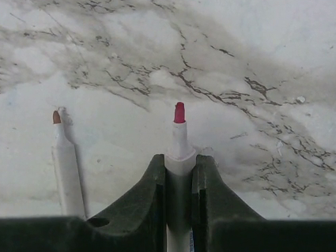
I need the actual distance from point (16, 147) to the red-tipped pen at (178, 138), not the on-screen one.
11.0cm
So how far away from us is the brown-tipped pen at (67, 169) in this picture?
18.4cm
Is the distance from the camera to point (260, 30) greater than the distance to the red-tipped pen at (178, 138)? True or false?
true
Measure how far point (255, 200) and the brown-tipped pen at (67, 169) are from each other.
11.0cm
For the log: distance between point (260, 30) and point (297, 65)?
2.7cm
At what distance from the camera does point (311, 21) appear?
15.7cm
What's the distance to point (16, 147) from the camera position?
19.3cm
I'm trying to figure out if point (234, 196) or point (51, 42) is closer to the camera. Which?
point (234, 196)
